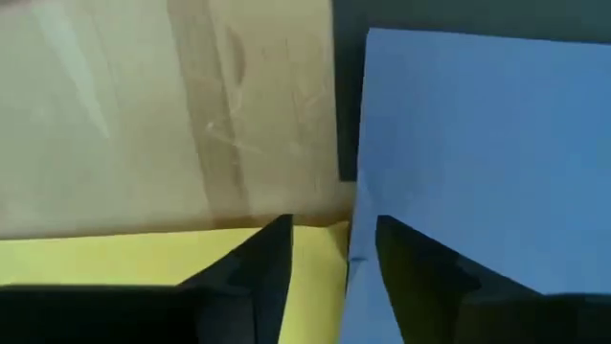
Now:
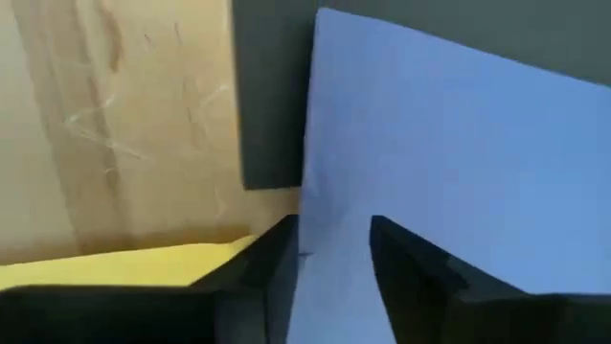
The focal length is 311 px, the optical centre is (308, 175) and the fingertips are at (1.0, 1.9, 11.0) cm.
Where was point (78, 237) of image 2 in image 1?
[213, 213]
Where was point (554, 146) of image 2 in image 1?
out of view
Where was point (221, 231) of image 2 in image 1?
[320, 215]
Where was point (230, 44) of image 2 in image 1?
[330, 53]
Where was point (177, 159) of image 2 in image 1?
[286, 154]
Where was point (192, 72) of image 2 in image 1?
[298, 80]
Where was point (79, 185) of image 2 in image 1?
[214, 175]
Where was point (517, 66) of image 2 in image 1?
out of view
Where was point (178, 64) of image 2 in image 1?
[288, 75]
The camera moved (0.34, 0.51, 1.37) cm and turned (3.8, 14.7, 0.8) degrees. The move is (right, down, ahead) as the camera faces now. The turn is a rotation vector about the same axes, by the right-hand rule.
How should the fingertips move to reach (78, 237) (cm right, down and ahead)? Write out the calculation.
Match in image 1: (213, 213)
Lens distortion: small
Without the rotation = (213, 213) rotated by (-3.8, -14.7, -0.8) degrees = (115, 242)
Shift in x = 115 - 78 = 37 px
Pixels from centre = 115 - 308 = -193 px
Depth = (focal length * move right - pixels from centre * move ahead) / shift = (311 * 0.34 - (-193) * 1.37) / 37 = (105.74 - (-264.41)) / 37 = 370.15 / 37 = 10.0 cm
Right of the camera = (x - centre x) * depth / focal length = (78 - 308) * 10.0 / 311 = -7.4 cm
Down from the camera = (y - centre y) * depth / focal length = (237 - 175) * 10.0 / 311 = 2.0 cm
From the fingertips = (right, down, depth) - fingertips = (-7.4, 2.0, 10.0) - (1.0, 1.9, 11.0) = (-8.4, 0.1, -1.0) cm
If I closed now, would that point be between the fingertips? no
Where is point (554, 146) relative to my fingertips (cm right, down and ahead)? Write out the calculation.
Match in image 1: out of view, so can't triangulate
Depth by eye ≈ 15.6 cm
Right of the camera ≈ 12.5 cm
Down from the camera ≈ -1.5 cm
From the fingertips = (right, down, depth) - fingertips = (12.5, -1.5, 15.6) - (1.0, 1.9, 11.0) = (11.5, -3.4, 4.6) cm
If I closed now, would that point be between the fingertips? no
